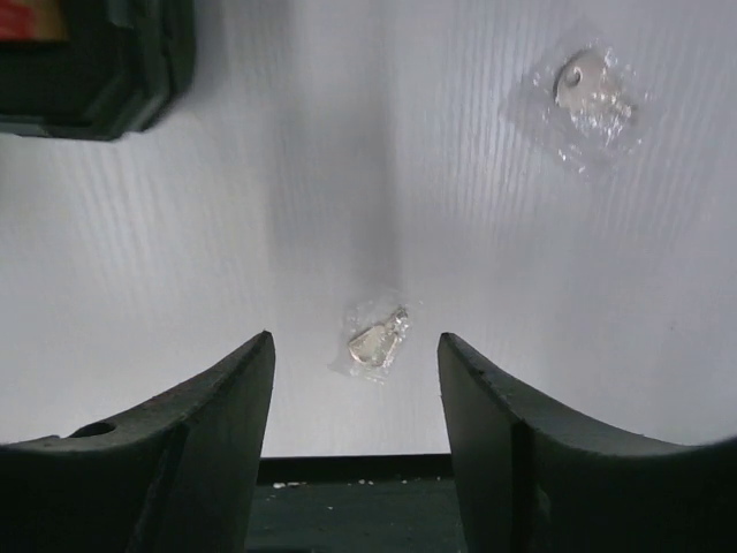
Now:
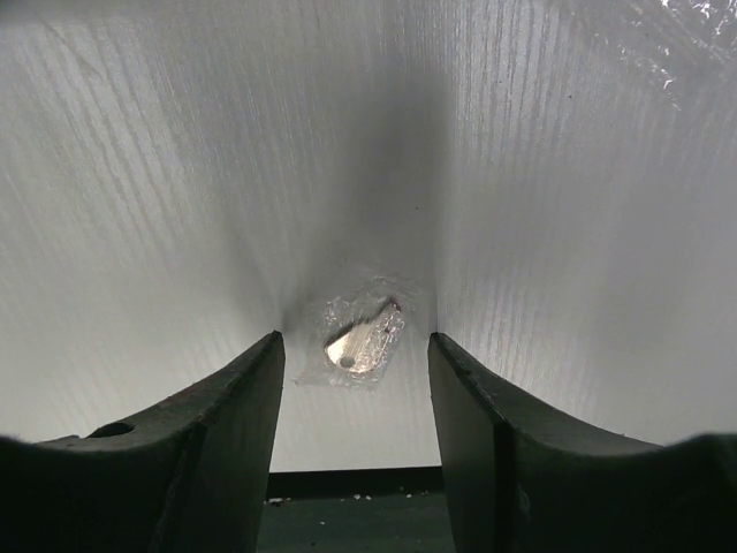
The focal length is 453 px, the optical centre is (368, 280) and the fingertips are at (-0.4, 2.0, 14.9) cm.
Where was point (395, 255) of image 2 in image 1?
[404, 274]
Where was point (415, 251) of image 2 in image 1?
[418, 273]
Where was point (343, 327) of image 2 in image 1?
[364, 328]
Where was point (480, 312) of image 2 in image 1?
[464, 320]
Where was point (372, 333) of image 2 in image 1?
[385, 334]
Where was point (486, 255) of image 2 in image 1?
[468, 277]
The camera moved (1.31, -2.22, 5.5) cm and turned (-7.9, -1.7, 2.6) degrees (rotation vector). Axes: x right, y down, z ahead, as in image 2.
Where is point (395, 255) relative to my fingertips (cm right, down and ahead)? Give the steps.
Same point in image 1: (404, 274)
Lens distortion: small
Without the rotation = (404, 274) rotated by (7.9, 1.7, -2.6) degrees = (416, 209)
Disparity in y = 209 − 255 = -46 px
Pixels from centre = 209 − 280 = -71 px
Depth = (focal length × move down − pixels from centre × move ahead) ÷ disparity = (453 × (-2.22) − (-71) × 5.5) ÷ (-46) = (-1005.66 − (-390.5)) ÷ (-46) = -615.16 ÷ (-46) = 13.4 cm
Right of the camera = (x − centre x) × depth ÷ focal length = (395 − 368) × 13.4 ÷ 453 = 0.8 cm
Down from the camera = (y − centre y) × depth ÷ focal length = (255 − 280) × 13.4 ÷ 453 = -0.7 cm
Offset = (right, down, depth) − fingertips = (0.8, -0.7, 13.4) − (-0.4, 2.0, 14.9) = (1.2, -2.7, -1.5) cm
Between the fingers? no
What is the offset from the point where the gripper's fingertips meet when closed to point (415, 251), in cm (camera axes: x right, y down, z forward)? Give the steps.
Same point in image 1: (418, 273)
Lens distortion: small
Without the rotation = (418, 273) rotated by (7.9, 1.7, -2.6) degrees = (431, 207)
Disparity in y = 207 − 251 = -44 px
Pixels from centre = 207 − 280 = -73 px
Depth = (focal length × move down − pixels from centre × move ahead) ÷ disparity = (453 × (-2.22) − (-73) × 5.5) ÷ (-44) = (-1005.66 − (-401.5)) ÷ (-44) = -604.16 ÷ (-44) = 13.7 cm
Right of the camera = (x − centre x) × depth ÷ focal length = (415 − 368) × 13.7 ÷ 453 = 1.4 cm
Down from the camera = (y − centre y) × depth ÷ focal length = (251 − 280) × 13.7 ÷ 453 = -0.9 cm
Offset = (right, down, depth) − fingertips = (1.4, -0.9, 13.7) − (-0.4, 2.0, 14.9) = (1.8, -2.9, -1.2) cm
Between the fingers? no
